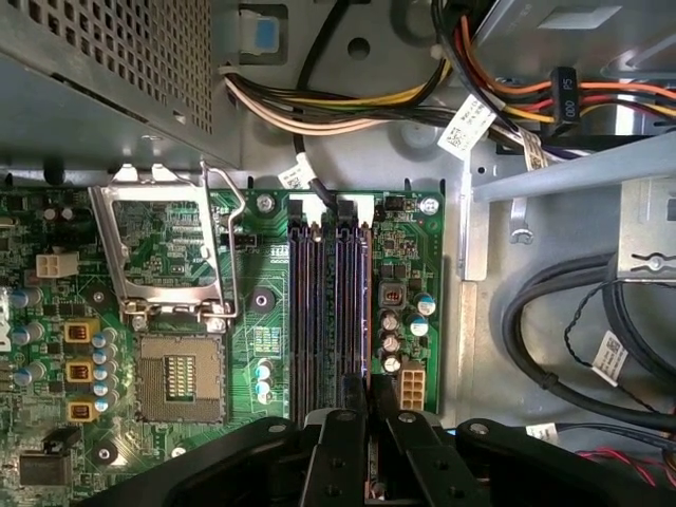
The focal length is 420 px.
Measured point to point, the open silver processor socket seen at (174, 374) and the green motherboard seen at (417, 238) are 5 in apart.
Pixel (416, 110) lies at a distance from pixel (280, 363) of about 5 in.
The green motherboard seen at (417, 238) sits 7 in from the camera.
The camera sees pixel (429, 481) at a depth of 3 in.
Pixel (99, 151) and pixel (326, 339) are 4 in apart.
